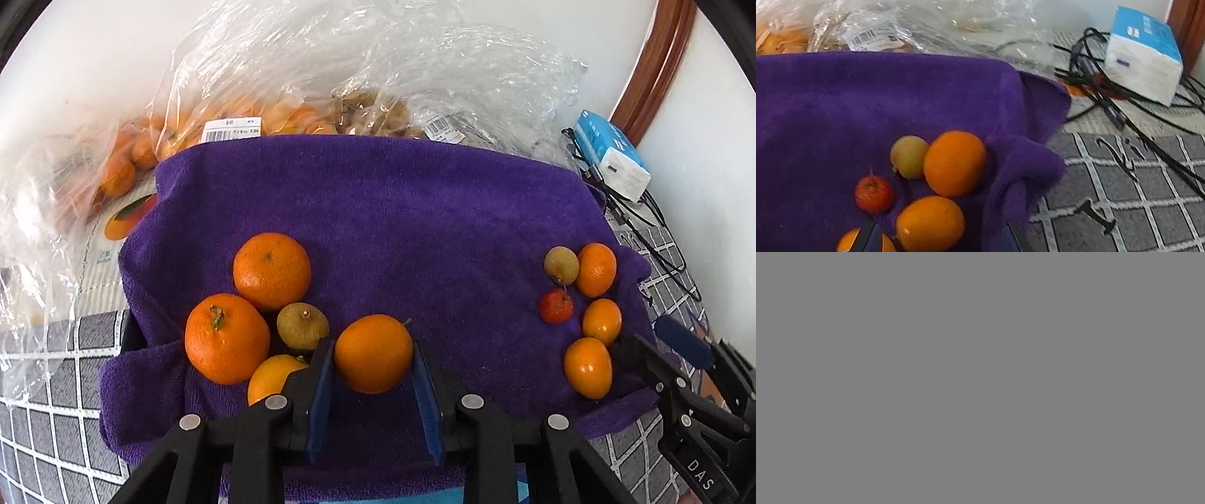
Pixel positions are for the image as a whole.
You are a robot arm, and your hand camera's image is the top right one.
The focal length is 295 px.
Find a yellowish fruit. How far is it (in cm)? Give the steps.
Location: (908, 156)
Edges: (904, 178), (911, 135)
Size in the image = √((911 − 904)² + (178 − 135)²) = 44 px
Real size ≈ 2.7 cm
Depth = focal length × real size / size in the image = 295 × 2.7 / 44 = 18.1 cm
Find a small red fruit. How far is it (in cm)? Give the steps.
Location: (875, 193)
Edges: (854, 195), (894, 195)
Size in the image = 894 − 854 = 40 px
Real size ≈ 2.4 cm
Depth = focal length × real size / size in the image = 295 × 2.4 / 40 = 17.7 cm
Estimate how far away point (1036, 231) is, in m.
0.169
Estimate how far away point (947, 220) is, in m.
0.148
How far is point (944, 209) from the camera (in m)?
0.150
